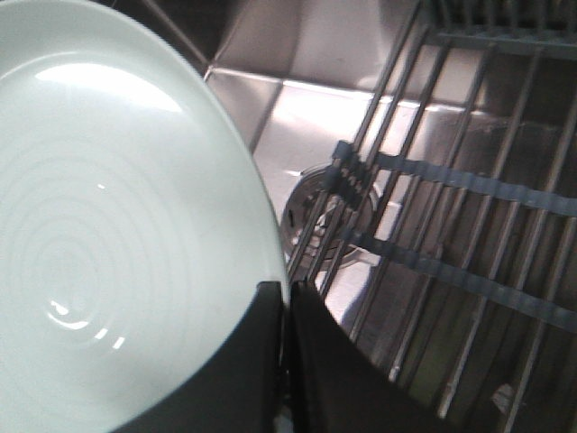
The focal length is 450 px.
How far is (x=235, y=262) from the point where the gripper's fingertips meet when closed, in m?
0.036

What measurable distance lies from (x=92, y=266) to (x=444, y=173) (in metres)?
0.248

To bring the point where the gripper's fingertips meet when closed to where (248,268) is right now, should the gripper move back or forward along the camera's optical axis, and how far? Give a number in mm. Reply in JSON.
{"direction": "forward", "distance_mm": 27}

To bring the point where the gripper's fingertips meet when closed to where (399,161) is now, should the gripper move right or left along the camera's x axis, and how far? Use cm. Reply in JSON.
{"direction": "right", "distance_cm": 8.5}

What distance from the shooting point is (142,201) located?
16.2 centimetres

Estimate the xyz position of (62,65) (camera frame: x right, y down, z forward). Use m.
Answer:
(-0.082, -0.050, 0.163)

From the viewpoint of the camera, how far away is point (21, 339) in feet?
0.570

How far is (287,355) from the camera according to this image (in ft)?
0.361

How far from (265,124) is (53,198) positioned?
44.6 centimetres

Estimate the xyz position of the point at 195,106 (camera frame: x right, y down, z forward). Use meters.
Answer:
(-0.030, -0.031, 0.146)

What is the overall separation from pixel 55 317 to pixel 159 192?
66 millimetres

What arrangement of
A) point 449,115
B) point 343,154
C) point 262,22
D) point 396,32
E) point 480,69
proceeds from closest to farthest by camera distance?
point 343,154 → point 480,69 → point 396,32 → point 449,115 → point 262,22

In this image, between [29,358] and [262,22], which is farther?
[262,22]

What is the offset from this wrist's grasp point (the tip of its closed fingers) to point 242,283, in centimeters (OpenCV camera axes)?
(-1.5, -0.3, 2.8)

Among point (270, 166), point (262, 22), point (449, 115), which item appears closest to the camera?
point (449, 115)

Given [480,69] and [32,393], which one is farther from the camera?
[480,69]

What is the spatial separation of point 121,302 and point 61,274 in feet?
0.091

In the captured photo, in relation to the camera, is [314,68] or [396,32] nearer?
[396,32]

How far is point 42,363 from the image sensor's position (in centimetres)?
17.1

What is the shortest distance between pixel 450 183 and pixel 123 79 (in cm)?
24.2

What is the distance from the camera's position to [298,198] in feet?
1.759

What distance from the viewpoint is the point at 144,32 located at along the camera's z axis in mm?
135

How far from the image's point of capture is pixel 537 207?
29.0 cm

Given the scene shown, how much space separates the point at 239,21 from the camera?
53.6cm

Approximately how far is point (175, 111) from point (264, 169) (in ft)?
1.396

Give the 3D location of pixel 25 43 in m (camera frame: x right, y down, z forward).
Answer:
(-0.093, -0.056, 0.159)

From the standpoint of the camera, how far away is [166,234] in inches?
6.29
